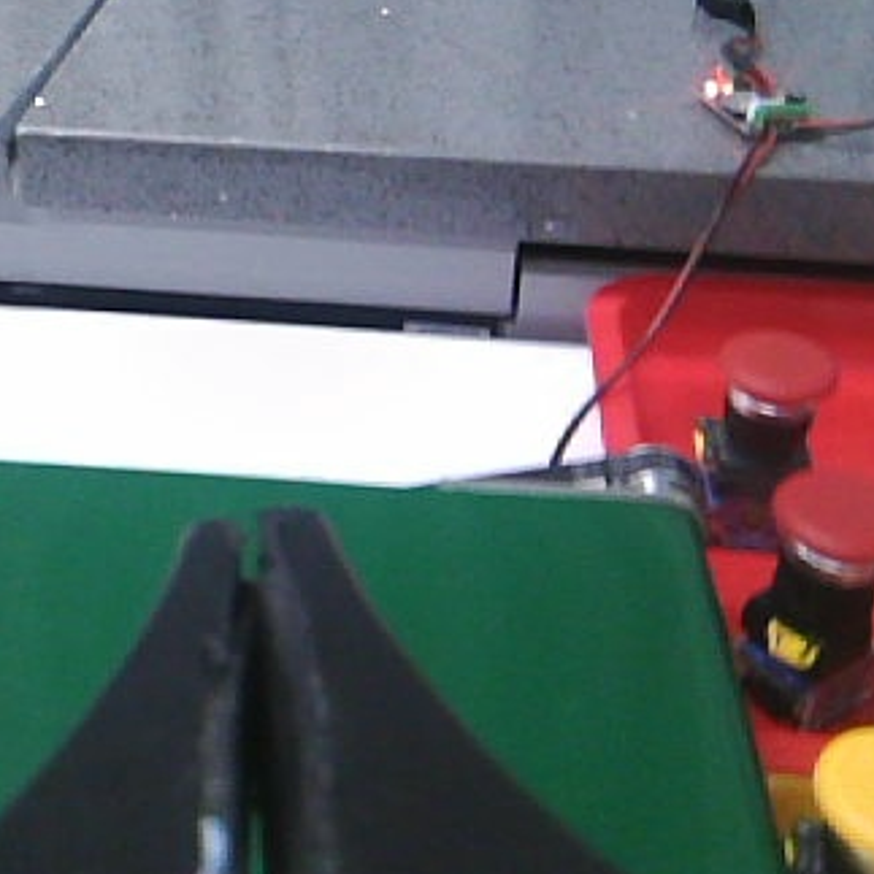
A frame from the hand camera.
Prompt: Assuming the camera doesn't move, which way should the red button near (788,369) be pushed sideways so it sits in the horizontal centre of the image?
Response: left

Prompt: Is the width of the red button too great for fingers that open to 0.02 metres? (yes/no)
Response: yes

